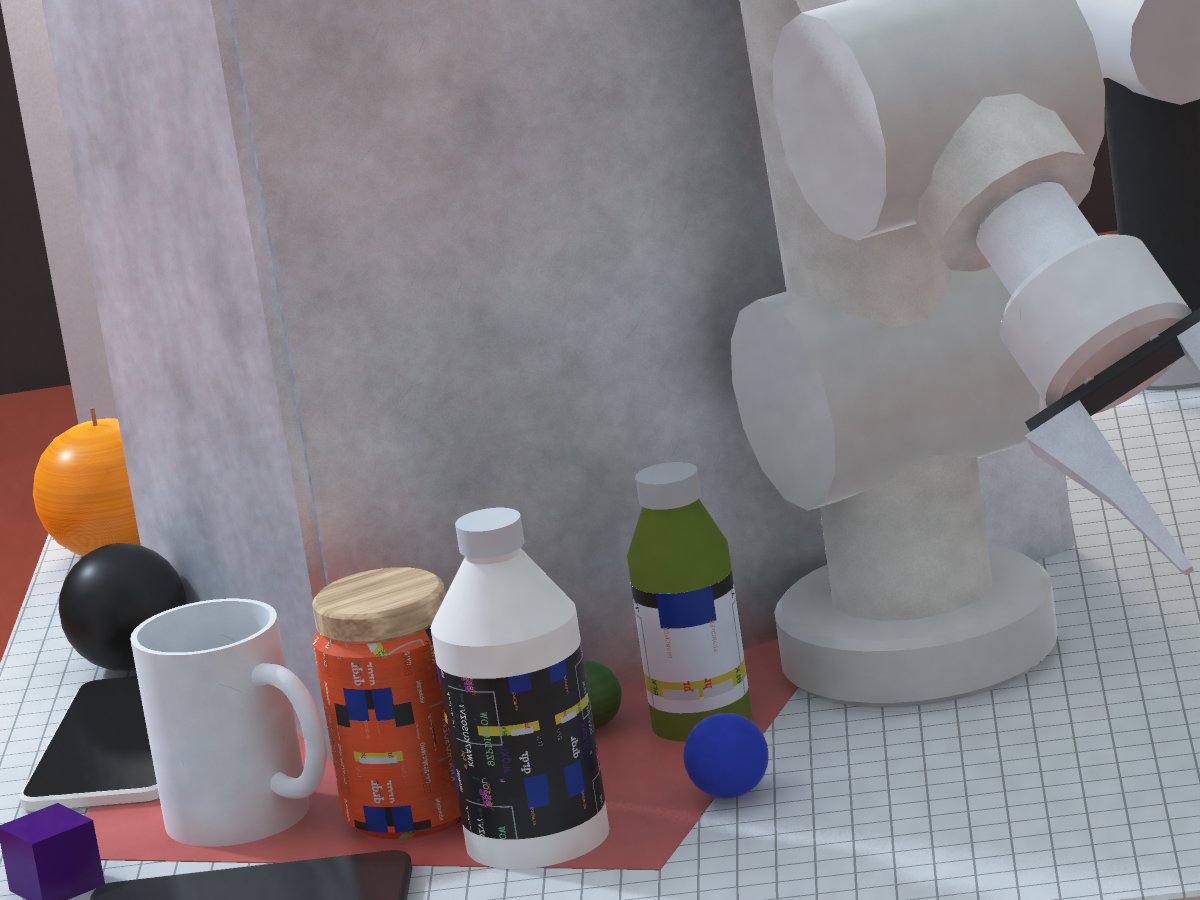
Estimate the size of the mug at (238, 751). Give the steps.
Physical size ~ 12.0 cm
Edges: (211, 600), (255, 840)
Size in pixels = sqrt((255 - 211)**2 + (840 - 600)**2) = 244 px
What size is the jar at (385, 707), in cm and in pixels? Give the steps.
Physical size ~ 12.7 cm
Edges: (375, 569), (395, 838)
Size in pixels = sqrt((395 - 375)**2 + (838 - 569)**2) = 270 px
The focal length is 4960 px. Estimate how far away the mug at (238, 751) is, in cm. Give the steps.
Depth = focal length * physical size / size in pixels = 4960 * 12.0 / 244 = 243.9 cm
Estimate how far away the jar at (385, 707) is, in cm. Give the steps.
Depth = focal length * physical size / size in pixels = 4960 * 12.7 / 270 = 233.3 cm
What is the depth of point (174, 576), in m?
2.58
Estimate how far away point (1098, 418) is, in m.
2.75
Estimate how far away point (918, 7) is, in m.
2.21
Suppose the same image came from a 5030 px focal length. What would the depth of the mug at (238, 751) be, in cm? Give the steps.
Depth = focal length * physical size / size in pixels = 5030 * 12.0 / 244 = 247.4 cm
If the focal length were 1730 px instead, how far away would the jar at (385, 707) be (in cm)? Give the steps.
Depth = focal length * physical size / size in pixels = 1730 * 12.7 / 270 = 81.4 cm
